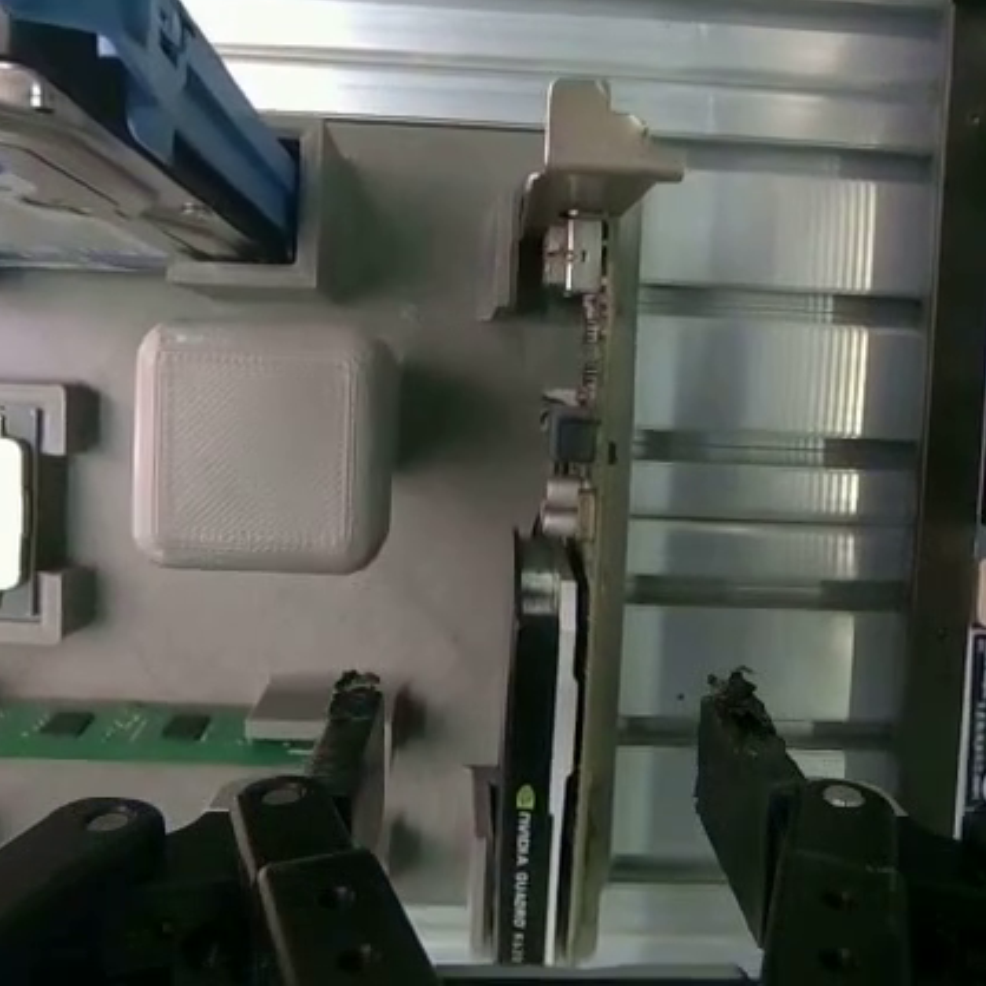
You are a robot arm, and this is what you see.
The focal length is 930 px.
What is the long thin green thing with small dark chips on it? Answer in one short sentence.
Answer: It looks like a stick of computer memory.
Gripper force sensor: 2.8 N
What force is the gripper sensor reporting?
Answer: 2.8 N
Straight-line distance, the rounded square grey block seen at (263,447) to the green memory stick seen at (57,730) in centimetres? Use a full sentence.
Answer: distance from the rounded square grey block seen at (263,447) to the green memory stick seen at (57,730) is roughly 16.5 centimetres
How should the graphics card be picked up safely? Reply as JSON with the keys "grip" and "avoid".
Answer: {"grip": "hold it gently by the edges of the board or by the metal bracket", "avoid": "squeezing the exposed components or touching the gold contacts"}
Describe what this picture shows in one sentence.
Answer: A robot gripper is poised above a grey fixture holding computer parts, with a rounded grey block and ridged metal surfaces nearby.
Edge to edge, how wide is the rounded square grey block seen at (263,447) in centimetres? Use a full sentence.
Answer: Width-wise, the rounded square grey block seen at (263,447) comes in at 3.0 centimetres.
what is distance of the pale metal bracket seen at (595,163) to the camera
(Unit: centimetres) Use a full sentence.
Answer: Looking through the camera, the pale metal bracket seen at (595,163) is about 12.5 centimetres away.
